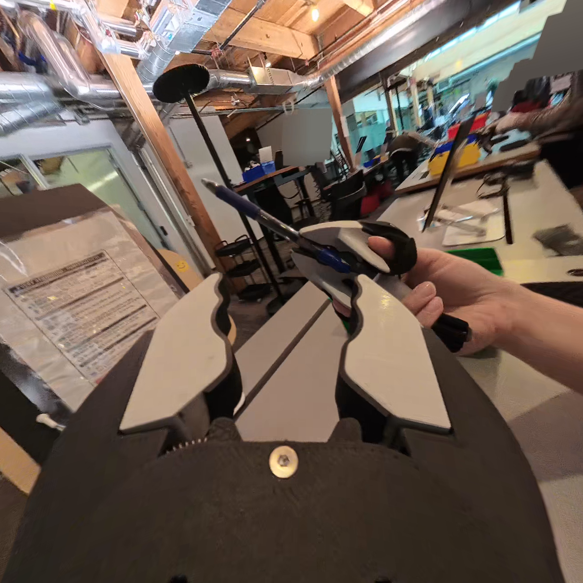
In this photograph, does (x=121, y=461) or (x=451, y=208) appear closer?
(x=121, y=461)

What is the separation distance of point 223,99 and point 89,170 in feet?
9.085

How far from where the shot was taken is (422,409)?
6.4cm

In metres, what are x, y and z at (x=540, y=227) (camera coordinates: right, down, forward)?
(0.759, -0.195, 0.745)

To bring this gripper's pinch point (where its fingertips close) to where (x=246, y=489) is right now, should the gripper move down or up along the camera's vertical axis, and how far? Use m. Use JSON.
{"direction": "down", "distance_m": 0.045}

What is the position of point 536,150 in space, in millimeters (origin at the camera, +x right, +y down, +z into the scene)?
(1317, -758, 1317)

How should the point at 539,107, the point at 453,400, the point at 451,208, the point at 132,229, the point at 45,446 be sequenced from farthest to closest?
the point at 539,107
the point at 451,208
the point at 132,229
the point at 45,446
the point at 453,400

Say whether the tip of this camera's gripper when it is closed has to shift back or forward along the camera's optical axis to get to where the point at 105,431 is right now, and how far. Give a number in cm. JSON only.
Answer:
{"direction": "back", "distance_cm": 8.6}

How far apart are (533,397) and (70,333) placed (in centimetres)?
63.9

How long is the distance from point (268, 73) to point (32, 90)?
346.4cm

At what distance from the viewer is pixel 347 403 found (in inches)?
2.87

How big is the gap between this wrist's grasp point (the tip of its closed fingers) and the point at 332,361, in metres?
0.416

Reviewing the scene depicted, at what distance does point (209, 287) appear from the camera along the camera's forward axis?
0.112 metres

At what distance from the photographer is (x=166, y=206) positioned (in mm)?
4469

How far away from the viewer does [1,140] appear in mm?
2633

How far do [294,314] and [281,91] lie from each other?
224.58 inches

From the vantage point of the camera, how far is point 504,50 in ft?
14.429

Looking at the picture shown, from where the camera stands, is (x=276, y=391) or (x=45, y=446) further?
(x=276, y=391)

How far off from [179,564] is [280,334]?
2.151 ft

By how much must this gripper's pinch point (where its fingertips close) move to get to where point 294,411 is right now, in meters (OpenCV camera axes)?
(0.006, 0.225, 0.299)

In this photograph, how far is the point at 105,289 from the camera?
1.268 ft

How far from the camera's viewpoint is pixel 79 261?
37.5 cm

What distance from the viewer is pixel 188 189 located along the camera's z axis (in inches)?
111.72

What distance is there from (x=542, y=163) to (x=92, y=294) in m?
1.937

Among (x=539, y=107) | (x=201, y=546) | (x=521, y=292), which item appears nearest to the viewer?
(x=201, y=546)

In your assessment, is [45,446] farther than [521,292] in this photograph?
Yes

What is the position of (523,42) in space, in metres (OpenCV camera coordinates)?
(4.020, -4.298, 4.230)
